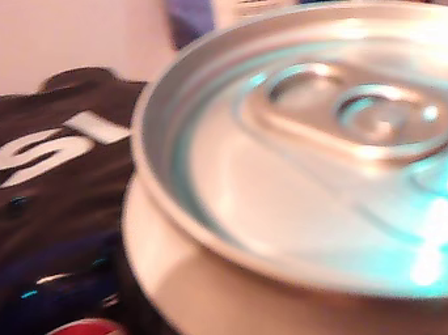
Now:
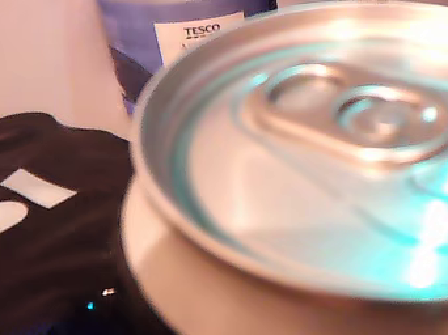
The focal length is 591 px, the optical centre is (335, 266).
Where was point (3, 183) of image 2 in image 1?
[67, 123]
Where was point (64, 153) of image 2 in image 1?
[123, 101]
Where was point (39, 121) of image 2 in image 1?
[99, 74]
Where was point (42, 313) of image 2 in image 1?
[102, 223]
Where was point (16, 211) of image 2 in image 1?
[79, 144]
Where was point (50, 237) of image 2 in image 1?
[109, 166]
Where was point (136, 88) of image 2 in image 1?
hidden
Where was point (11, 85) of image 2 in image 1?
[74, 44]
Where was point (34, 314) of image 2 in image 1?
[95, 224]
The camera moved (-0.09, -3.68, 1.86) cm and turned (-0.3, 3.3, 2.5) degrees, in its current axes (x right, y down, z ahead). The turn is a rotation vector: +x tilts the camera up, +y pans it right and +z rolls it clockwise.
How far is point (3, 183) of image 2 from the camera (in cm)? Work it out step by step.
Same point in image 1: (67, 123)
Lens distortion: small
Without the rotation = (67, 123) rotated by (0.3, -3.3, -2.5) degrees = (18, 128)
Shift in y = 128 − 183 = -55 px
Pixels from centre = 128 − 266 = -138 px
Depth = (focal length × move down − pixels from centre × move ahead) ÷ shift = (591 × (-3.68) − (-138) × 1.86) ÷ (-55) = (-2174.88 − (-256.68)) ÷ (-55) = -1918.2 ÷ (-55) = 34.9 cm
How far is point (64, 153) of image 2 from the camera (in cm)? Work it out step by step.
Same point in image 1: (123, 101)
Lens distortion: small
Without the rotation = (123, 101) rotated by (0.3, -3.3, -2.5) degrees = (76, 104)
Shift in y = 104 − 153 = -49 px
Pixels from centre = 104 − 266 = -162 px
Depth = (focal length × move down − pixels from centre × move ahead) ÷ shift = (591 × (-3.68) − (-162) × 1.86) ÷ (-49) = (-2174.88 − (-301.32)) ÷ (-49) = -1873.56 ÷ (-49) = 38.2 cm
